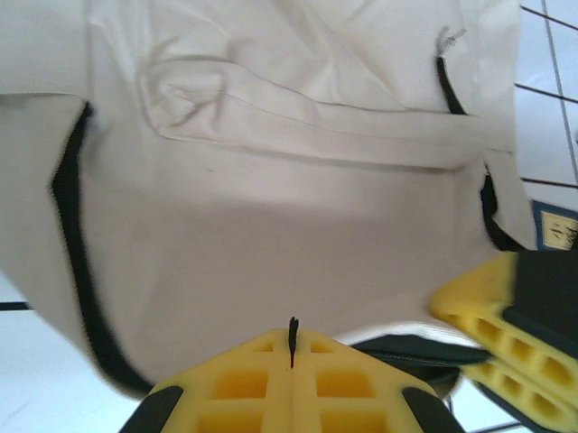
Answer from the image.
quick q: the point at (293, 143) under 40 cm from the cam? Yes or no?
Yes.
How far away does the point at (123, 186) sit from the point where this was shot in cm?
19.7 cm.
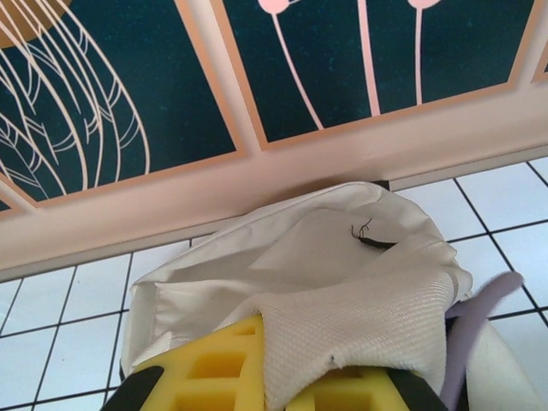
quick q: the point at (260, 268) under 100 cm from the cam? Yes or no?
Yes.
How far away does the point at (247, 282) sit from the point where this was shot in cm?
41.1 cm.
